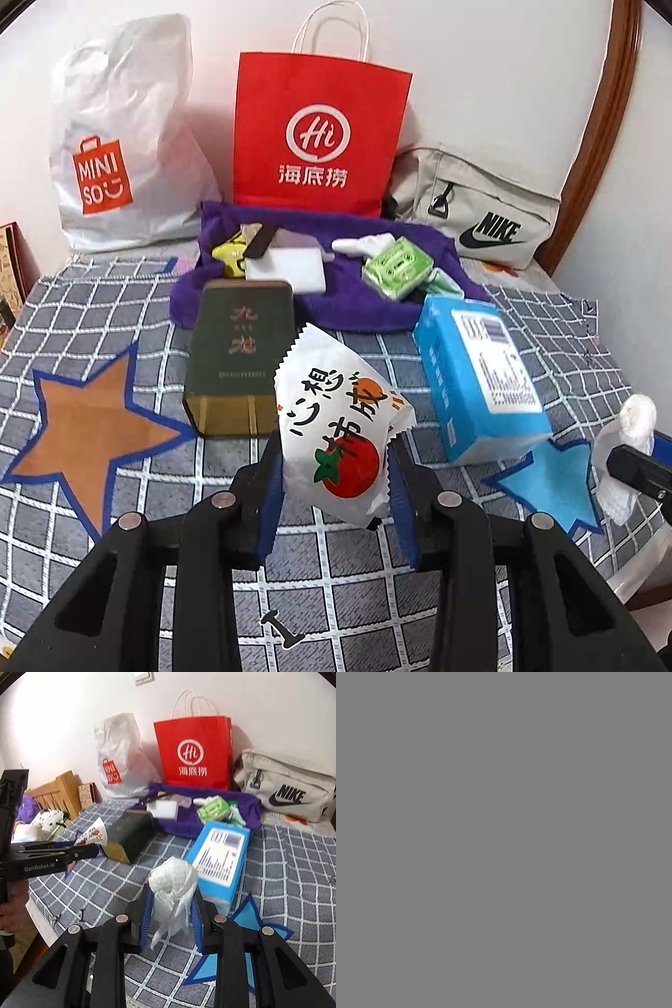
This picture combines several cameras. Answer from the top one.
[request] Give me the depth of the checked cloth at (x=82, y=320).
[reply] Roughly 27.7 centimetres
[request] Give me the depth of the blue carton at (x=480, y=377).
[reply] Roughly 23.8 centimetres
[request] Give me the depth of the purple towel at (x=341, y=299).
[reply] Roughly 30.8 centimetres
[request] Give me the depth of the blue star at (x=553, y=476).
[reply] Roughly 23.7 centimetres
